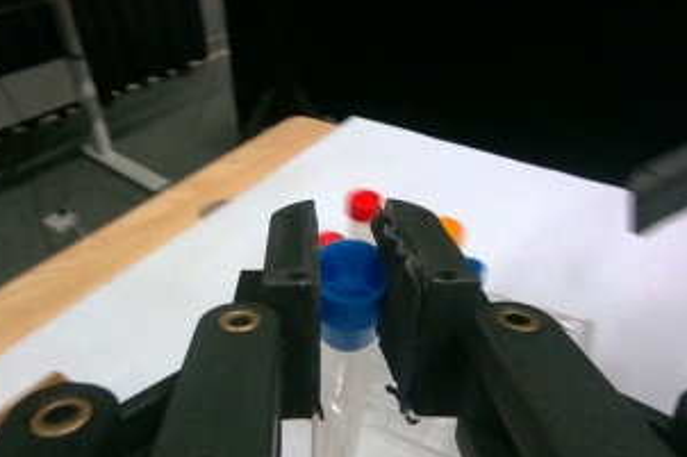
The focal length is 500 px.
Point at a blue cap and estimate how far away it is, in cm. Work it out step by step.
Position in the image: (351, 264)
Edge pixels: (351, 239), (351, 349)
Size in pixels = 349 - 239 = 110 px
True size ≈ 2.0 cm
Depth = focal length * true size / size in pixels = 500 * 2.0 / 110 = 9.1 cm
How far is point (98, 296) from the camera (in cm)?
41.2
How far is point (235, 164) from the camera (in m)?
0.623
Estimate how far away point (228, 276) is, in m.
0.429
